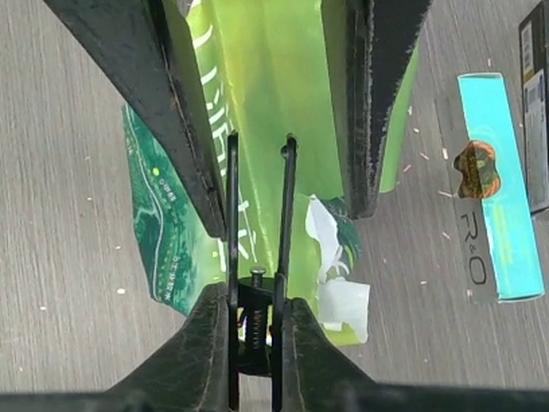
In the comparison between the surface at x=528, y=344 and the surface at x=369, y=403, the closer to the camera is the surface at x=369, y=403.
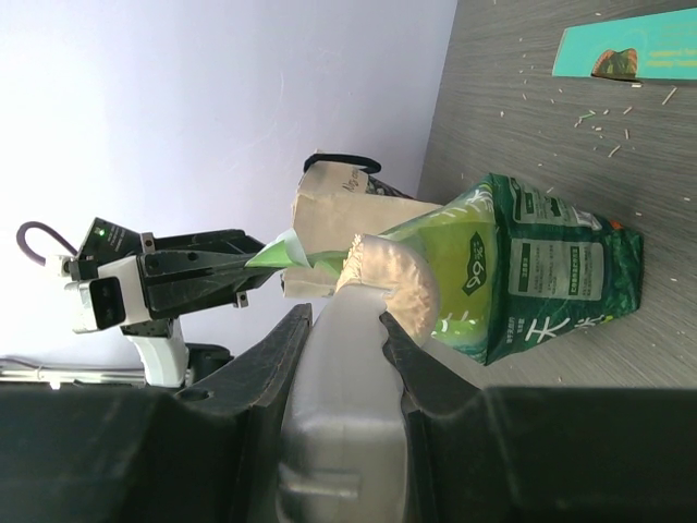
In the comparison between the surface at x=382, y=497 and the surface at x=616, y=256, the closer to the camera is the surface at x=382, y=497.
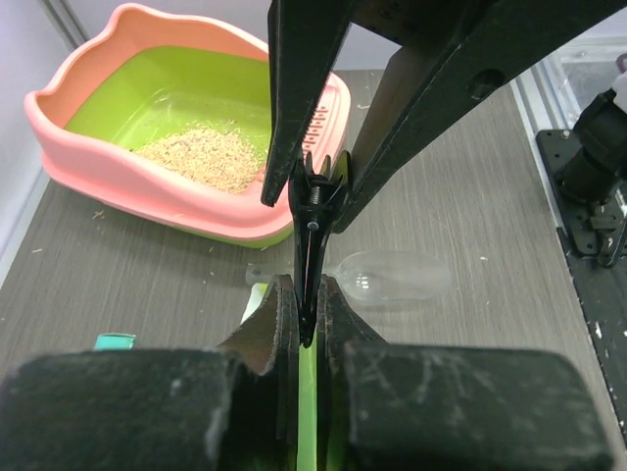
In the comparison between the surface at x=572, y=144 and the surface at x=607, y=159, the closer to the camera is the surface at x=607, y=159.
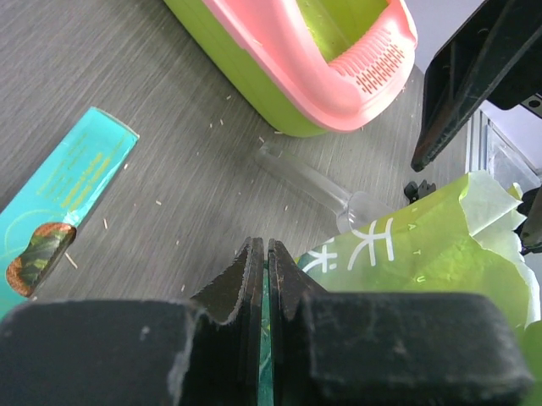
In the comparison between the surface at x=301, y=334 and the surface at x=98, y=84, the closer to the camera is the surface at x=301, y=334.
